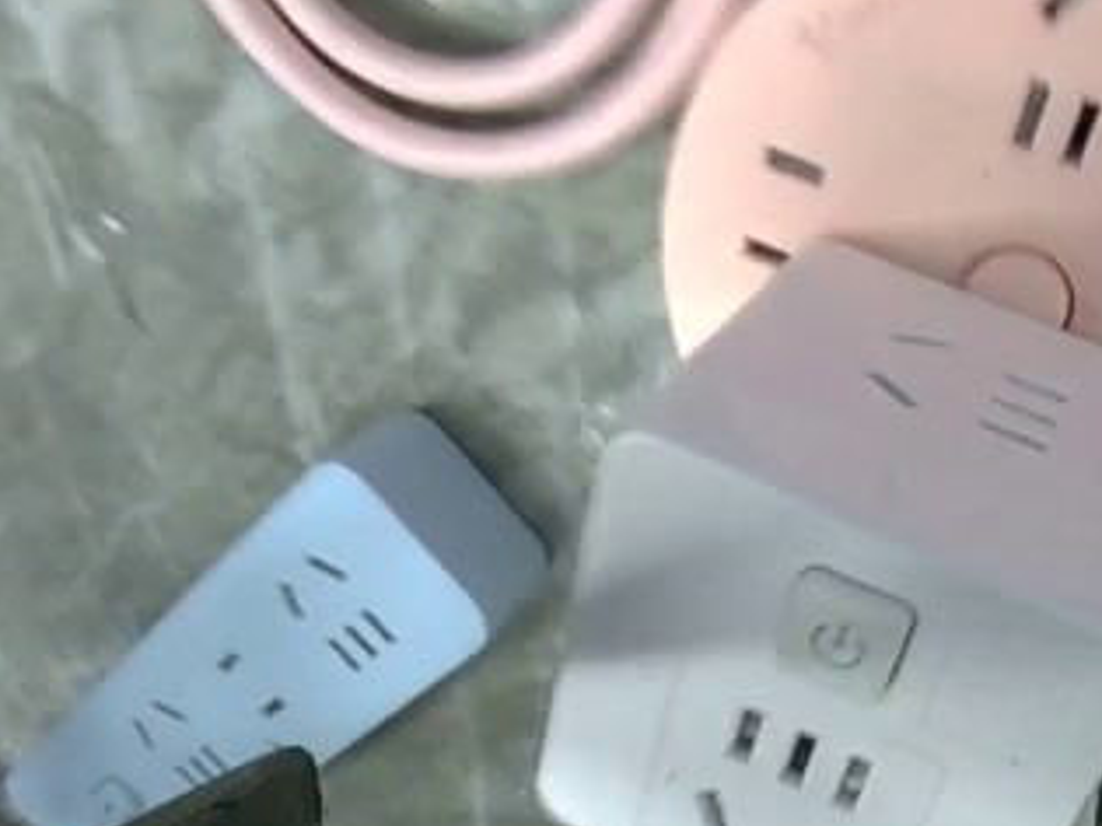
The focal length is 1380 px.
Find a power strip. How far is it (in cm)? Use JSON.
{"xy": [390, 565], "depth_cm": 24.7}
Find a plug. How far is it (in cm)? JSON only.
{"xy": [879, 575], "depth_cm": 13.4}
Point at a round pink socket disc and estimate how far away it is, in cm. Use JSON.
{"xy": [1044, 85], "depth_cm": 16.2}
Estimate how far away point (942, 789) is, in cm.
14.5
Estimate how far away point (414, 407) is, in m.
0.26
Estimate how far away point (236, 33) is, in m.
0.22
